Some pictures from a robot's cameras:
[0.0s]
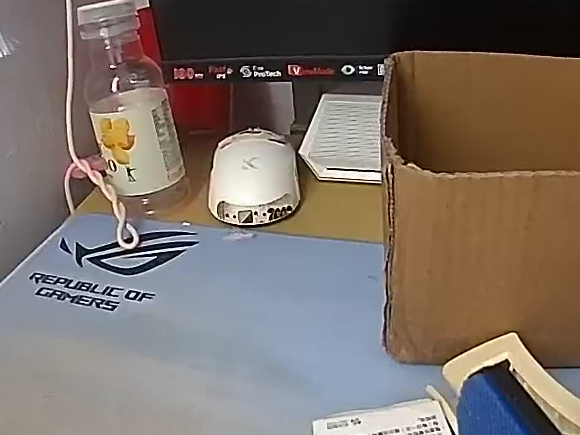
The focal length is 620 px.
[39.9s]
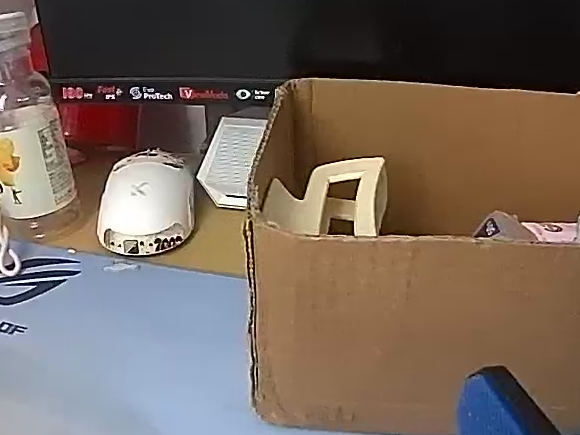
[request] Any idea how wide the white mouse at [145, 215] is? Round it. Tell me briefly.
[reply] About 6 centimetres across.
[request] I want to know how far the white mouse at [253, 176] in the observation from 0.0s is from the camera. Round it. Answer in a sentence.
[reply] That's 41 centimetres.
